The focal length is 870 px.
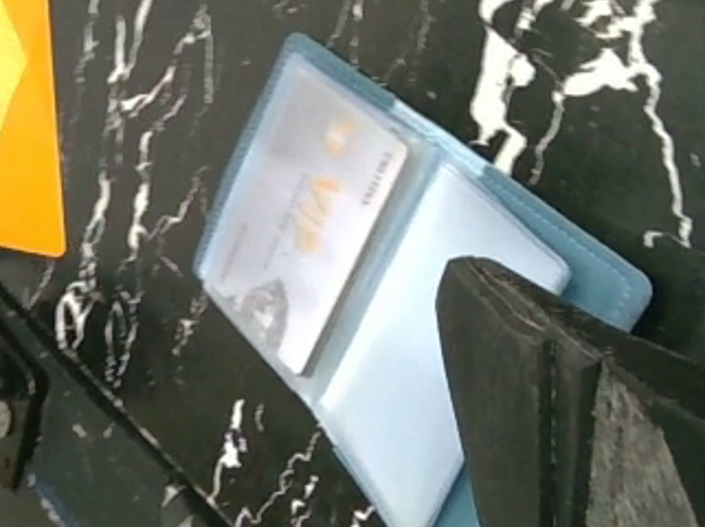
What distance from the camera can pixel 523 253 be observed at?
0.727ft

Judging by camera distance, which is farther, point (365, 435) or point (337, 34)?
point (337, 34)

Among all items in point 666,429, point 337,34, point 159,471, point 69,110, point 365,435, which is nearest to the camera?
point 666,429

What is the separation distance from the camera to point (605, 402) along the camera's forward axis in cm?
9.3

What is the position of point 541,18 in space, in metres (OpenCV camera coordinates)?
(0.051, -0.067, 0.238)

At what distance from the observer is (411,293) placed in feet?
0.841

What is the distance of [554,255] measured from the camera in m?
0.212

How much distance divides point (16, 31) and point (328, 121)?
0.117 meters

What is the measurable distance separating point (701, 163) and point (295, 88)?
0.132m

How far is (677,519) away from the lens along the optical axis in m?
0.081

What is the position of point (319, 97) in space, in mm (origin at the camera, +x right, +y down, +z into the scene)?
(-11, -54, 281)

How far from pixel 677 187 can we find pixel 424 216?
0.223 ft

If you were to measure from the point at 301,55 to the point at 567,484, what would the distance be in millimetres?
214

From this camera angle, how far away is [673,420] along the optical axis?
8.1 centimetres

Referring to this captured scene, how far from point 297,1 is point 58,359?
0.231 meters

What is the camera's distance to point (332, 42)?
0.960 feet

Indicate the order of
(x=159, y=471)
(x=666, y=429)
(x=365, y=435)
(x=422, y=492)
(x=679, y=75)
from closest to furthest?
1. (x=666, y=429)
2. (x=679, y=75)
3. (x=422, y=492)
4. (x=365, y=435)
5. (x=159, y=471)

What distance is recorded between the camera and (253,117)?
0.314m

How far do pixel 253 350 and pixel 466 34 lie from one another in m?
0.137

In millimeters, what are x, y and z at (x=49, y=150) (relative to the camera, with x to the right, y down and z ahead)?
(-71, -26, 193)

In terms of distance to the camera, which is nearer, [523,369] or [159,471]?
[523,369]

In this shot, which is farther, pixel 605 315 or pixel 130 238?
pixel 130 238

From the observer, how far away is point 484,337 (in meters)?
0.129
